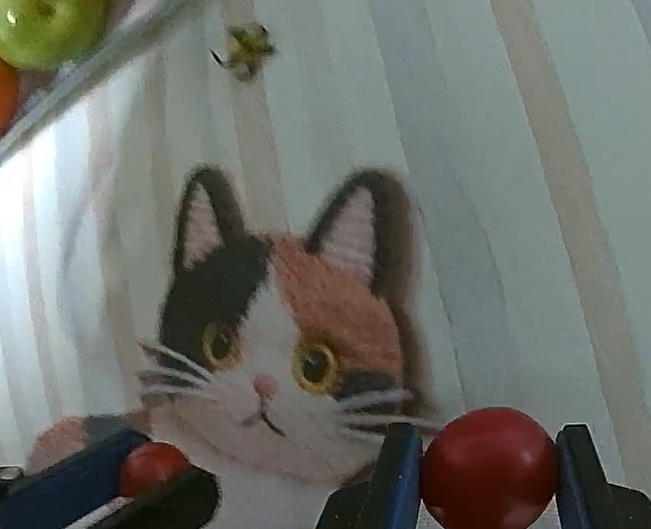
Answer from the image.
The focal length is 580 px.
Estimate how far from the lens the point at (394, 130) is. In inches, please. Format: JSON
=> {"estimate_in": 7.2}
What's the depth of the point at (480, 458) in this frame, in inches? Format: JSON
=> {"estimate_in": 4.0}
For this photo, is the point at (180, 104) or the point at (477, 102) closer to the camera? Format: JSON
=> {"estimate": "point at (477, 102)"}
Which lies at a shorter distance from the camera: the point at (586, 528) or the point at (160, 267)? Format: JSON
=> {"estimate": "point at (586, 528)"}
